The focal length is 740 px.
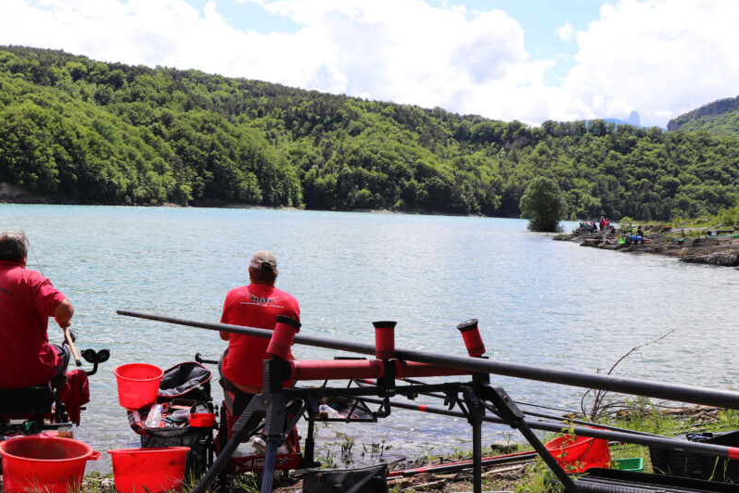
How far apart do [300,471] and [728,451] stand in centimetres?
371

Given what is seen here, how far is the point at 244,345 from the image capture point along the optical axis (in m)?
6.29

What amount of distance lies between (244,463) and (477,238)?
69.2 m

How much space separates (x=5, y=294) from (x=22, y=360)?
20.9 inches

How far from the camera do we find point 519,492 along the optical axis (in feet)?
17.2

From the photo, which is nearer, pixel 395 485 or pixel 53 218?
pixel 395 485

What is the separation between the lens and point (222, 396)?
33.3 ft

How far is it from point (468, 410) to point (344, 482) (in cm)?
149

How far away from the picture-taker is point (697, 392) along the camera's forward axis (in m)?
2.39

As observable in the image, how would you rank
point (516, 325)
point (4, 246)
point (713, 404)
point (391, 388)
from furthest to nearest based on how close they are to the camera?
1. point (516, 325)
2. point (4, 246)
3. point (391, 388)
4. point (713, 404)

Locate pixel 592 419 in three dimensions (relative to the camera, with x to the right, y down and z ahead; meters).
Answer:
(2.69, 2.09, 8.88)

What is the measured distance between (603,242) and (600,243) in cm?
32

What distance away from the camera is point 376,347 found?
299 centimetres

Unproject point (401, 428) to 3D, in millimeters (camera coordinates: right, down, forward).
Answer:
(415, 2343, 9400)

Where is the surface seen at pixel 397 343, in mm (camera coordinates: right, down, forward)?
(618, 2169, 16403)

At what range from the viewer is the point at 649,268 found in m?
43.3

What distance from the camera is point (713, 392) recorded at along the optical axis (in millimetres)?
2395

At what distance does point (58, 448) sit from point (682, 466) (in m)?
4.46

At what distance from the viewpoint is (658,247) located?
57117 mm

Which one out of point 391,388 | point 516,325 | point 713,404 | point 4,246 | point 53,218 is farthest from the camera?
point 53,218

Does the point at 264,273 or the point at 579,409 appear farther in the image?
the point at 579,409

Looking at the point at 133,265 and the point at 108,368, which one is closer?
the point at 108,368

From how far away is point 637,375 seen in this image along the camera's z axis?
1363 centimetres
